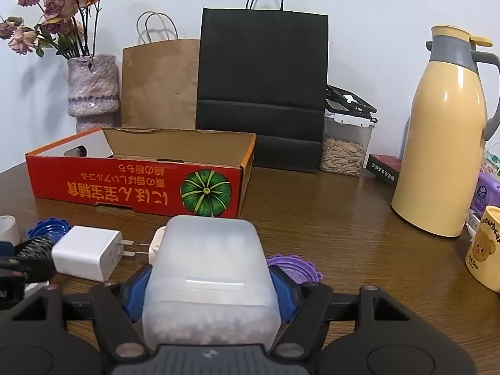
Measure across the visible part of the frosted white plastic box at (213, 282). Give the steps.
Physical size ≈ 5.4 cm
Endpoints: (147, 281), (273, 283)
Size in pixels = √((273 - 147)² + (283 - 281)²) = 126 px
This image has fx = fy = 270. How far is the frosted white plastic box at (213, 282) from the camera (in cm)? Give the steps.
Distance from the camera = focal length × physical size / size in pixels = 270 × 5.4 / 126 = 11.6 cm
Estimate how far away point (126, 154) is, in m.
0.552
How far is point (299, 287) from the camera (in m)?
0.102
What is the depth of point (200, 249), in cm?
13.5
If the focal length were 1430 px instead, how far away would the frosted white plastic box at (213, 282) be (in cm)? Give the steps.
Distance from the camera = focal length × physical size / size in pixels = 1430 × 5.4 / 126 = 61.3 cm
